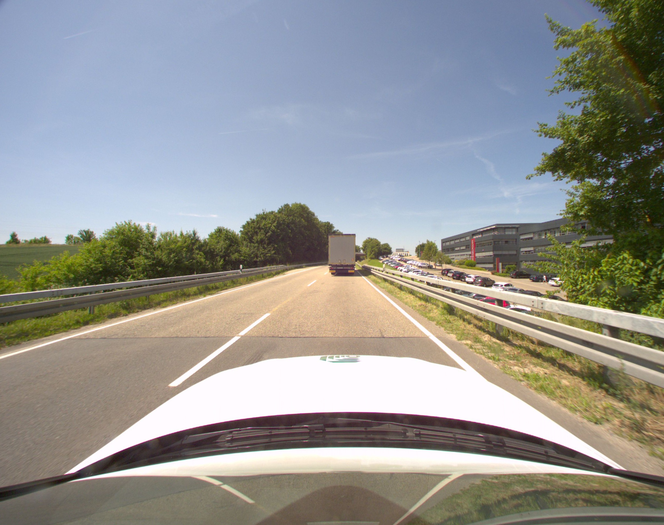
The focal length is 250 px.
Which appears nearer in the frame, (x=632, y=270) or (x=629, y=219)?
(x=632, y=270)

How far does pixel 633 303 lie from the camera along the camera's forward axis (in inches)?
224

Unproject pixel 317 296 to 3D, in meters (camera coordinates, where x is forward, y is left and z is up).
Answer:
(11.07, 0.86, -1.55)

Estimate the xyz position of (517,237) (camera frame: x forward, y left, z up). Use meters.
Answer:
(73.16, -53.33, 6.87)

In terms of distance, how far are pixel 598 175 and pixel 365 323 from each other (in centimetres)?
756

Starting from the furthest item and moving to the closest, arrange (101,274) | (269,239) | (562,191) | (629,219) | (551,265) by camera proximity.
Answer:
1. (269,239)
2. (101,274)
3. (551,265)
4. (562,191)
5. (629,219)

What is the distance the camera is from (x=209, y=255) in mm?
32507

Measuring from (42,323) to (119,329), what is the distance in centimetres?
189

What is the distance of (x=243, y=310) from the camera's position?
8.02 metres

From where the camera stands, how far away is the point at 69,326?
6328 mm

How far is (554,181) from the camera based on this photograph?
7.35 m

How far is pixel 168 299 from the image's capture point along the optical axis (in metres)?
10.2

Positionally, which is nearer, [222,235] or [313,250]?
[222,235]

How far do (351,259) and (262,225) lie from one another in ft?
91.2

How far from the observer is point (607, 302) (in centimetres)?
597

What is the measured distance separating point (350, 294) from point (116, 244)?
2217 centimetres

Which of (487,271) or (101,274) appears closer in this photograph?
(101,274)

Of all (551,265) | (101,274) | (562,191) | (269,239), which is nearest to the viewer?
(562,191)

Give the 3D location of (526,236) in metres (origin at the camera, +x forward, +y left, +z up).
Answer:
(59.98, -45.70, 5.79)

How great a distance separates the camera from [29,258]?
4155 centimetres

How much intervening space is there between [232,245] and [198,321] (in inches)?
1309

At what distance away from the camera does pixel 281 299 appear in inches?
407

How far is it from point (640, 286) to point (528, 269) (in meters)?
4.01
